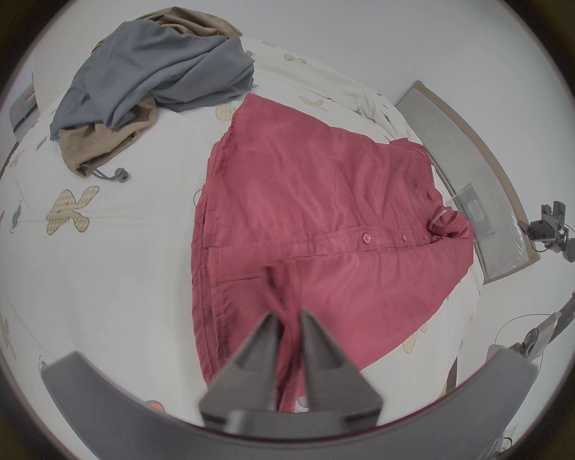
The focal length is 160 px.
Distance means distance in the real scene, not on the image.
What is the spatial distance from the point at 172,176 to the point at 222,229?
77 mm

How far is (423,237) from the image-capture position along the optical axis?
0.243 m

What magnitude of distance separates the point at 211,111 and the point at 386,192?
12.11 inches

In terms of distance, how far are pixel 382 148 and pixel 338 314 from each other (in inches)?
11.17

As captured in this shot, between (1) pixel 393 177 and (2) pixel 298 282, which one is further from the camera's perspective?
(1) pixel 393 177

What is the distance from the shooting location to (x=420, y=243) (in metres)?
0.230

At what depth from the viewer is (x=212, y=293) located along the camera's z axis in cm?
9.7

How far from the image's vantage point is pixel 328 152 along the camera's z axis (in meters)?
0.211

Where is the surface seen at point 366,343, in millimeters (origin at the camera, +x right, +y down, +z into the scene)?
(70, 99, 109)

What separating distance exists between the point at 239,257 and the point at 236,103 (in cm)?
26.1

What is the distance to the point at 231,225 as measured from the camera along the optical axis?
0.123 m

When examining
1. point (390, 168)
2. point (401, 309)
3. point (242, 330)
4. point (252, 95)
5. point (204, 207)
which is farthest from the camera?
point (390, 168)

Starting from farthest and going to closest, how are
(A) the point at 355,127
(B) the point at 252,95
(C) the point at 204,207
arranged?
(A) the point at 355,127 > (B) the point at 252,95 > (C) the point at 204,207

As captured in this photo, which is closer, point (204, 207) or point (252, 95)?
point (204, 207)

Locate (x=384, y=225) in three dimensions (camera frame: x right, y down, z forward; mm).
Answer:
(136, -7, 198)

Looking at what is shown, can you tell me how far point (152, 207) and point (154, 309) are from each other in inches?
3.22

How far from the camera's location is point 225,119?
0.182 metres

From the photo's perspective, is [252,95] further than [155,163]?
Yes

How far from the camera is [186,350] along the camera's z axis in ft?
0.247

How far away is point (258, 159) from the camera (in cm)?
16.0

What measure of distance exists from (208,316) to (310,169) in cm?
18.1

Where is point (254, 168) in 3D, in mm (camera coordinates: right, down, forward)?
(-34, -65, 153)

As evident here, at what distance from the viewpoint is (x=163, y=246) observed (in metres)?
0.098
